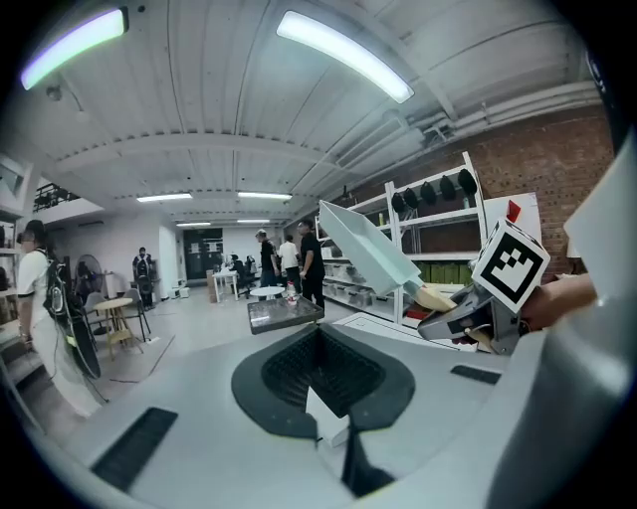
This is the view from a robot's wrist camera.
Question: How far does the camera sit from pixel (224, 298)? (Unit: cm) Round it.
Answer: 388

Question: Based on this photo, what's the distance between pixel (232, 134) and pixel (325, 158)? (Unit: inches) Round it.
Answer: 60

